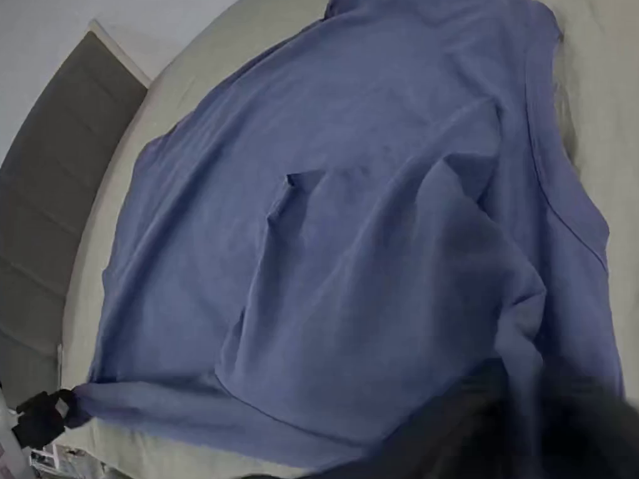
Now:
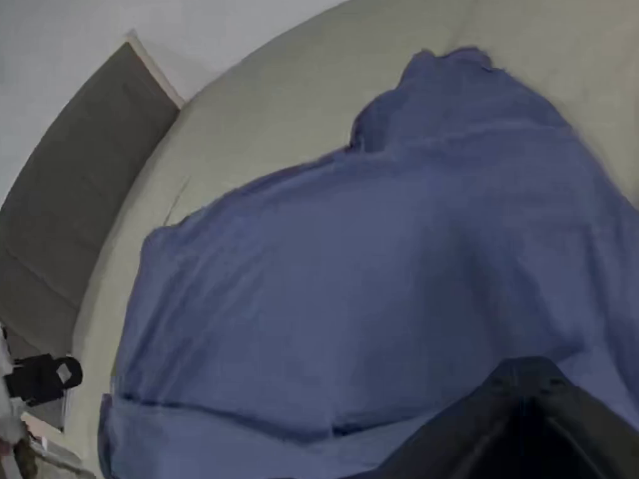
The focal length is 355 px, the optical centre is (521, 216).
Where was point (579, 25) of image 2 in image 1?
out of view
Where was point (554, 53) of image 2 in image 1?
out of view
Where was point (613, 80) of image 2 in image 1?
out of view
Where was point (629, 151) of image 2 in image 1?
[580, 18]
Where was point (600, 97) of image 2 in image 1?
out of view
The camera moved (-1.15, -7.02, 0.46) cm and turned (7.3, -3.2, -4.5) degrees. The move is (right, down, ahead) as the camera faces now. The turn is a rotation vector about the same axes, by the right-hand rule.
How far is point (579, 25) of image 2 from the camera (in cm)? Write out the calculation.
Match in image 1: out of view, so can't triangulate
Estimated depth ≈ 40.4 cm
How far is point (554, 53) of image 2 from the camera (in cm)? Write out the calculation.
Match in image 1: out of view, so can't triangulate
Estimated depth ≈ 37.0 cm
